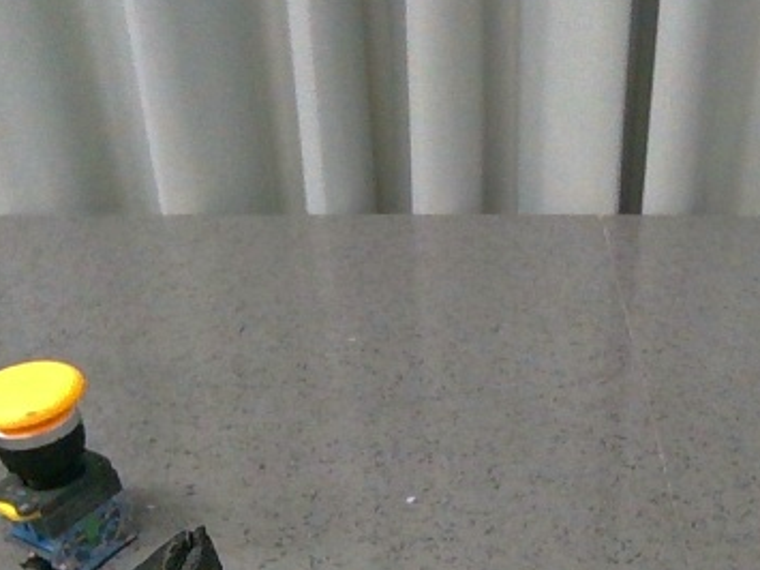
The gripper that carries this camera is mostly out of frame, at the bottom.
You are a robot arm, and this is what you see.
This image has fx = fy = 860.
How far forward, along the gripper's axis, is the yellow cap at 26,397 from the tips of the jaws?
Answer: 16.5 cm or so.
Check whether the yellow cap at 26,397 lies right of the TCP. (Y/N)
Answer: N
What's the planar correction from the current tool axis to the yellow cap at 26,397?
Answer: Move 15.7 cm left and 8.5 cm down.
